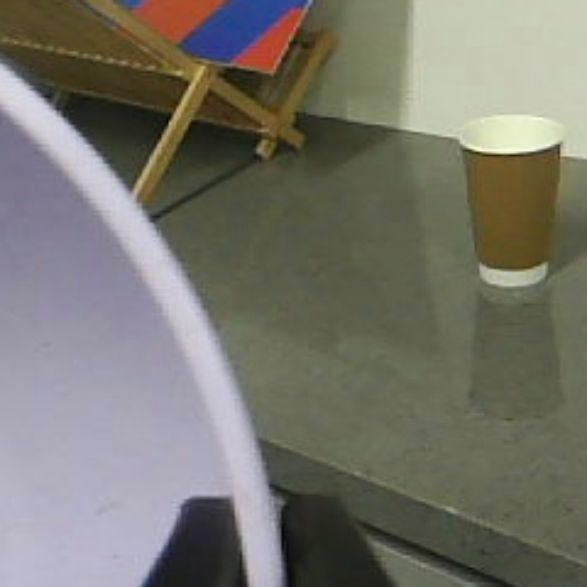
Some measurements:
> Is the brown paper cup @ (509, 150) small enough across to fit a 50 mm opening? (Y/N)
N
> how long is the thing, the brown paper cup @ (509, 150)
Give it in millimetres.
147 mm
> Camera-to-brown paper cup @ (509, 150) range (millimetres)?
977 mm
